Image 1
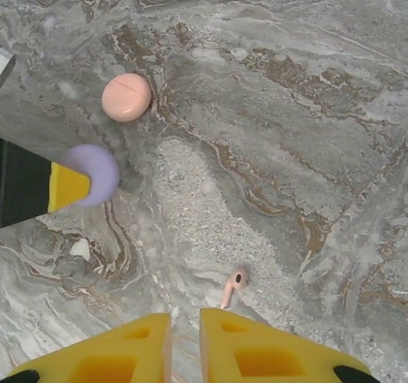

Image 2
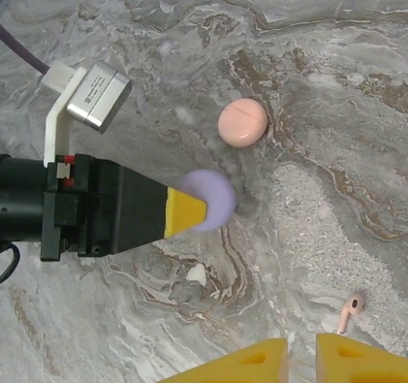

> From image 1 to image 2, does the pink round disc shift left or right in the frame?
right
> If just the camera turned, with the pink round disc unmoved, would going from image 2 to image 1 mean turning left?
no
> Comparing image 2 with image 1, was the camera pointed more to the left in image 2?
yes
